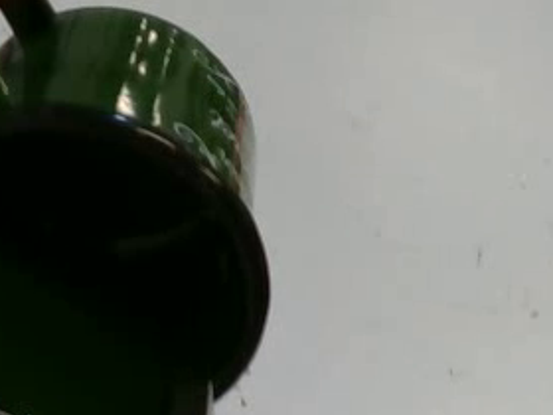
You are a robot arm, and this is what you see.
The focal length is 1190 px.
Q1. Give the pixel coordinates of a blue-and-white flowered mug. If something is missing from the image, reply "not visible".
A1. not visible

Q2. depth from camera for the green mug @ (66, 263)
If something is missing from the image, reply "not visible".
A2. approximately 33.0cm

Q3. please estimate depth for the surface at (399, 354)
A3. approximately 58.6cm

